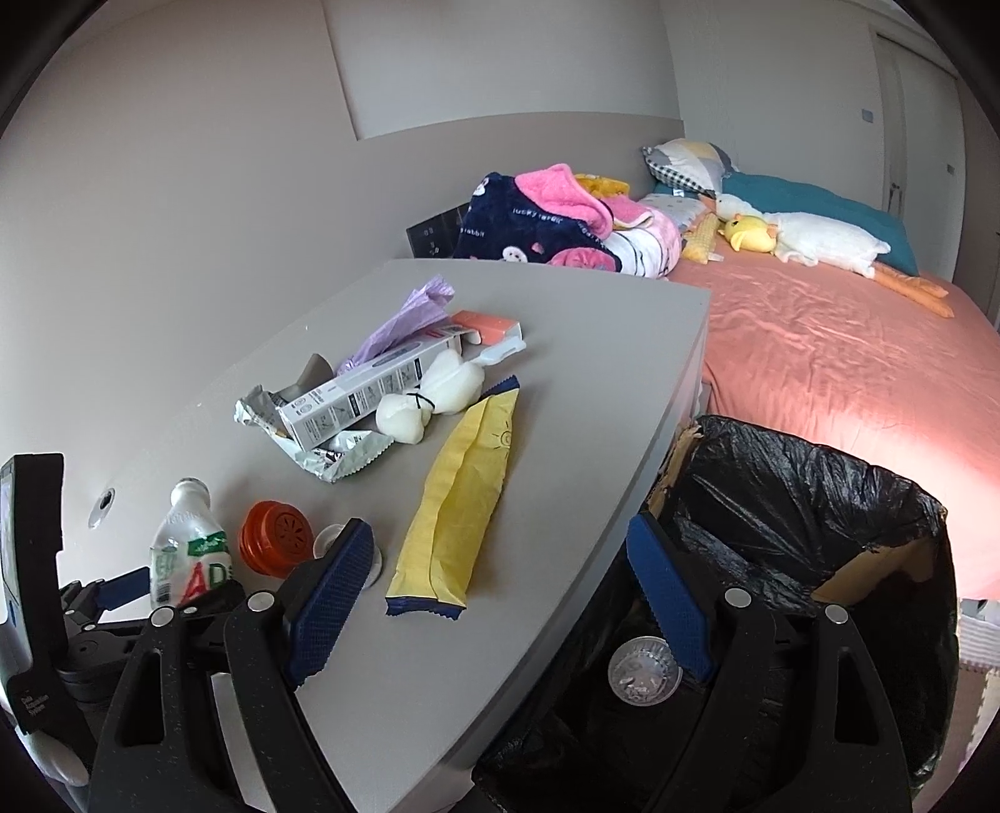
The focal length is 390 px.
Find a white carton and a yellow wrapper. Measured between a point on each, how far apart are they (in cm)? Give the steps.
White carton: pixel (369, 394), depth: about 25.3 cm
Yellow wrapper: pixel (460, 494), depth: about 18.3 cm
Offset in the image plane: about 8.8 cm
Depth offset = 25.3 - 18.3 = 7.0 cm
Straight-line distance = sqrt(offset in the image plane^2 + depth offset^2) = sqrt(8.8^2 + 7.0^2) = 11.2 cm
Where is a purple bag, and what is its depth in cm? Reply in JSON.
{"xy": [400, 326], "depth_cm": 24.3}
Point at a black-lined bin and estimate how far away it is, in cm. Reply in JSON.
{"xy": [813, 520], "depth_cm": 28.4}
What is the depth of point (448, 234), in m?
0.650
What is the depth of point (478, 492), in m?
0.191
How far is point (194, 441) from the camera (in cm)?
30.8
